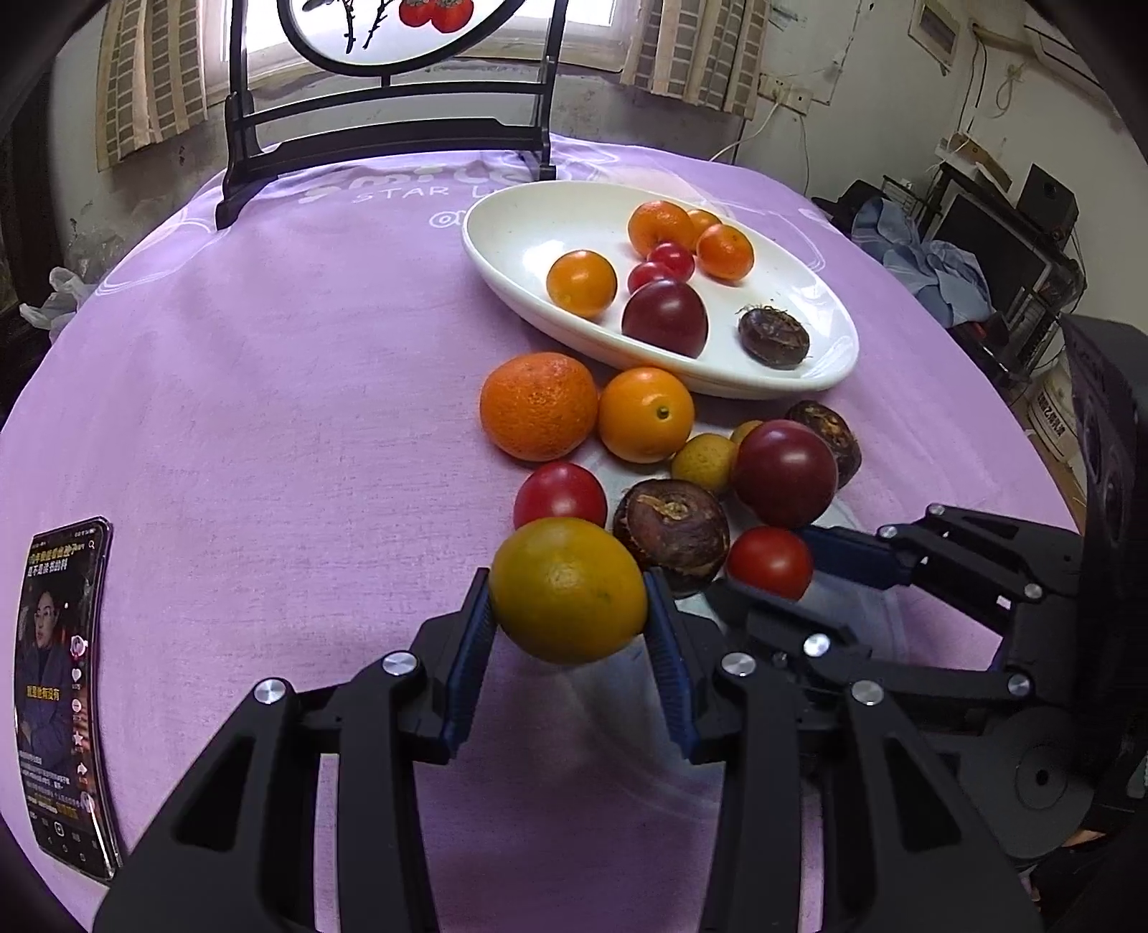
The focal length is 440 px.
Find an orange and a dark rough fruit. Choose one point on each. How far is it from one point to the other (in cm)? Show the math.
Orange: at (539, 400), depth ≈ 14.9 cm
Dark rough fruit: at (667, 522), depth ≈ 13.8 cm
Difference in the image plane ≈ 5.8 cm
Depth difference = 14.9 - 13.8 = 1.1 cm
Distance = √(difference in the image plane² + depth difference²) = √(5.8² + 1.1²) = 5.9 cm
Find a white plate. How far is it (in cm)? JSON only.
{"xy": [516, 231], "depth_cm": 26.5}
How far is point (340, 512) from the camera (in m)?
0.144
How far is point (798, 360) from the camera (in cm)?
21.8
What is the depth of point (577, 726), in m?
0.114
